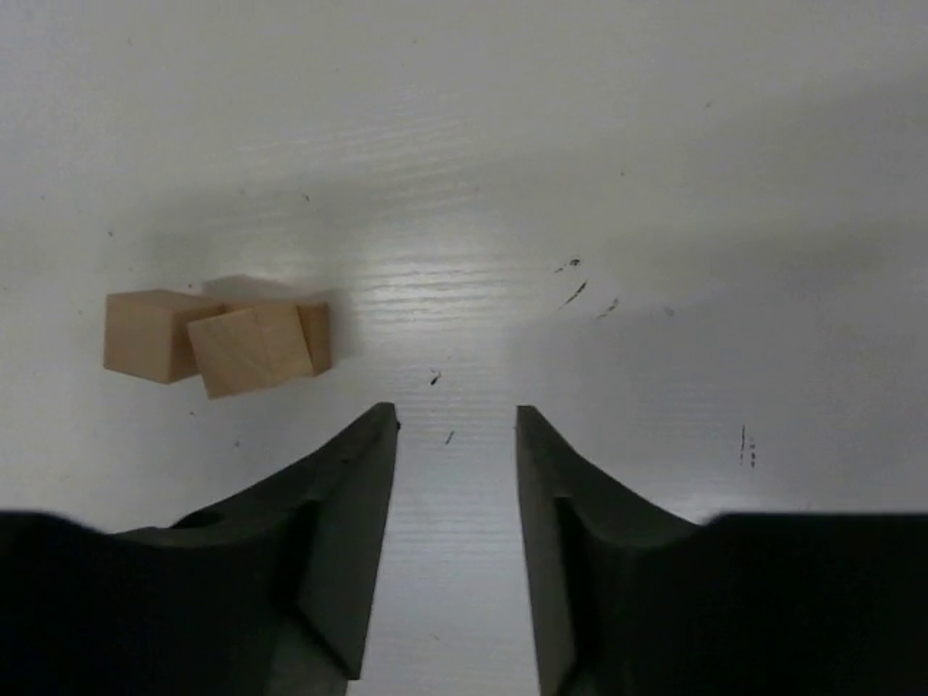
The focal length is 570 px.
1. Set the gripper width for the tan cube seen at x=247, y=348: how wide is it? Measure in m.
0.039
